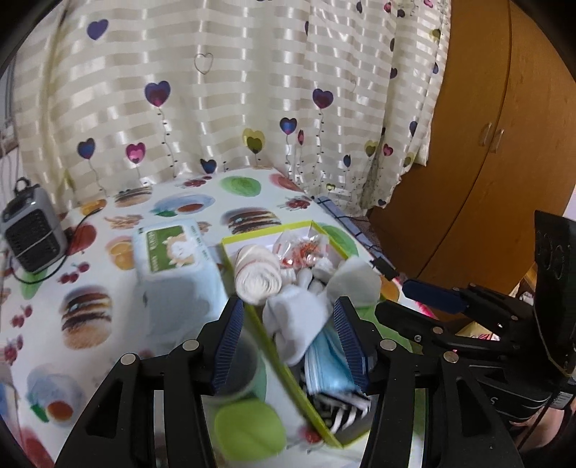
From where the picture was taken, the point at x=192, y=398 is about 0.050 meters away.
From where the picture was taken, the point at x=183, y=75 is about 0.333 meters away.
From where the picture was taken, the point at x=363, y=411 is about 0.137 meters away.
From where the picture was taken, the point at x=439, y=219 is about 0.775 meters away.
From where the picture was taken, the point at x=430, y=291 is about 0.154 meters away.
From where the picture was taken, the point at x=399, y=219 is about 0.940 meters away.
